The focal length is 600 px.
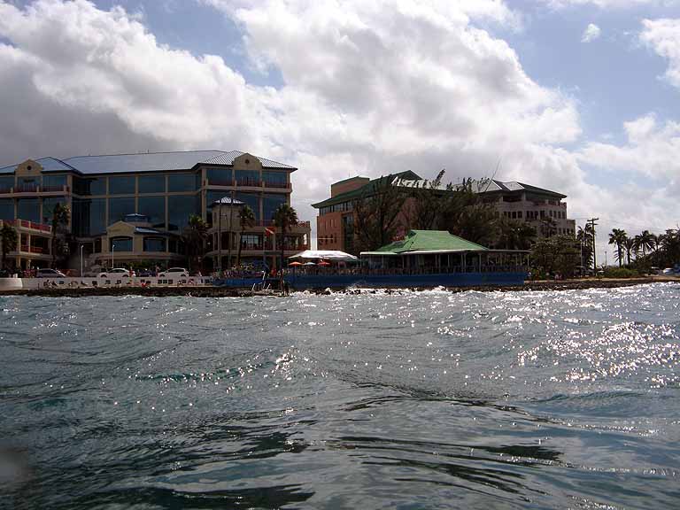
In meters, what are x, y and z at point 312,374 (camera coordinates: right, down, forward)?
(-0.44, 1.94, 9.66)

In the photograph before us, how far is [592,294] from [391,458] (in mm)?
41493

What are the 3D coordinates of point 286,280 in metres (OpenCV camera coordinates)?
(-4.78, 2.25, 53.31)

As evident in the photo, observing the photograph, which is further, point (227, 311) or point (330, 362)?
point (227, 311)

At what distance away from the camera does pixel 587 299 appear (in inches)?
1369

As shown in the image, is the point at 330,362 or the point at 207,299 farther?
the point at 207,299

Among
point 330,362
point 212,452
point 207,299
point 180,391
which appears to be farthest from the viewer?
point 207,299

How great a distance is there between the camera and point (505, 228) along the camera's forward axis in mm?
79688

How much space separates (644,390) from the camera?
27.7 feet

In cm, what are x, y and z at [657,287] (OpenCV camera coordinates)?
(3021, 308, 5681)

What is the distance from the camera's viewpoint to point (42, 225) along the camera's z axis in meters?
68.3

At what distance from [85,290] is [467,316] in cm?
3490

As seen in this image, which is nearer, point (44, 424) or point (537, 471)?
point (537, 471)

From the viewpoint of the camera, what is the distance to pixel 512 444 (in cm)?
574

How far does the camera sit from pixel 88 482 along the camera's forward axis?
4.89 meters

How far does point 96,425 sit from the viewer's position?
6766 mm

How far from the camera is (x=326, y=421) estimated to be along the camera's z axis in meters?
6.72

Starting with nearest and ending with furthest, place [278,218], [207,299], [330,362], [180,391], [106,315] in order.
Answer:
1. [180,391]
2. [330,362]
3. [106,315]
4. [207,299]
5. [278,218]

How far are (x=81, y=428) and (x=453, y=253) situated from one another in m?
49.7

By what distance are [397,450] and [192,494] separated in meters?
1.95

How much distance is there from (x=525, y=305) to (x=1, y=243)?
52855 mm

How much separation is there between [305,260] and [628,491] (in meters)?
55.2

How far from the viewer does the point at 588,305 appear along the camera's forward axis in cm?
2912
